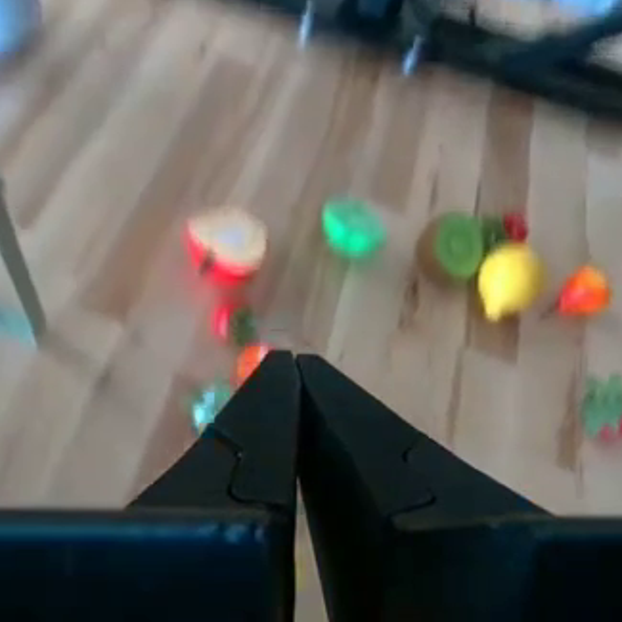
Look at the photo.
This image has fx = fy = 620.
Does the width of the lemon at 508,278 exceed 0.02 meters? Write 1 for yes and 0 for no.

1

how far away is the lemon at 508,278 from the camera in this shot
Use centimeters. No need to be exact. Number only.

43

